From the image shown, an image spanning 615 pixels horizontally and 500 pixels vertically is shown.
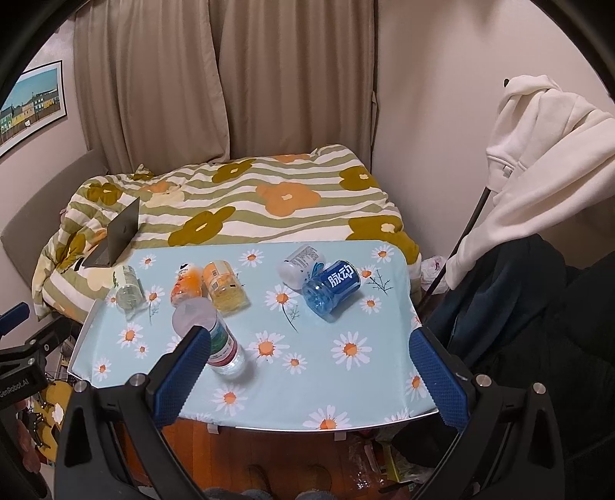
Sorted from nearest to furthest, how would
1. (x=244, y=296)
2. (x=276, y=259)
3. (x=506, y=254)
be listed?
1. (x=506, y=254)
2. (x=244, y=296)
3. (x=276, y=259)

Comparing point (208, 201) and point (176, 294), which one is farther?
point (208, 201)

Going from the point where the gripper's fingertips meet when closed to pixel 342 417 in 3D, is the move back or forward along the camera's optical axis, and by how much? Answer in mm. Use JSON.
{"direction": "forward", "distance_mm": 145}

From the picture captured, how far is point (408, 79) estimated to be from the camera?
80.8 centimetres

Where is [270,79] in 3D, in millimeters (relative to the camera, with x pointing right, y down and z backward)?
(-243, -1165, -1166)

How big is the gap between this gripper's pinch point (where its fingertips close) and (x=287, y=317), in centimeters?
28.1

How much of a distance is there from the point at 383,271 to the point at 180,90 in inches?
63.35

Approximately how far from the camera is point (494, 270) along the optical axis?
253 mm

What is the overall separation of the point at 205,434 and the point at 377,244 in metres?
1.055

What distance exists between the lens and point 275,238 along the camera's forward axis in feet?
2.441

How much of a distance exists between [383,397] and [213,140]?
5.360ft

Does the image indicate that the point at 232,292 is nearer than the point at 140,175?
Yes

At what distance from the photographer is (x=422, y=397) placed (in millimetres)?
282

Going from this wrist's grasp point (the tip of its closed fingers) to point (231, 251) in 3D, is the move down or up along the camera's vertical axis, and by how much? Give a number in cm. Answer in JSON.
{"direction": "up", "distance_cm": 6.0}

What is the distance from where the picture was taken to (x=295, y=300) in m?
0.428

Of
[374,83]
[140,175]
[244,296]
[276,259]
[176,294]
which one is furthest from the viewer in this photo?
[140,175]

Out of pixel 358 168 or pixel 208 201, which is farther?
pixel 358 168

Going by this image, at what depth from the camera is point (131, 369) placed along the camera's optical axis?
30.4cm

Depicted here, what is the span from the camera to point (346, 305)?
0.419m

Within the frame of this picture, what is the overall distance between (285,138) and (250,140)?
0.245 metres

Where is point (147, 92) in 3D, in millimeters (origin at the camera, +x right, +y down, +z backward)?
(-1111, -1173, -1020)

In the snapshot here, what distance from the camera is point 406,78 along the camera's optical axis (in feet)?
2.698

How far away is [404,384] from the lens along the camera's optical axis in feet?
0.995

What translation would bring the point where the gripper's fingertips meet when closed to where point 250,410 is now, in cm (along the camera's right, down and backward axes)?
(-8.2, 17.5, -15.2)

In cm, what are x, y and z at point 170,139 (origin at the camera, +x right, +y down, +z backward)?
(-97.3, -86.8, -129.9)

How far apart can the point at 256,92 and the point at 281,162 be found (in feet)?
1.744

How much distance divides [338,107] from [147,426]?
1.765 m
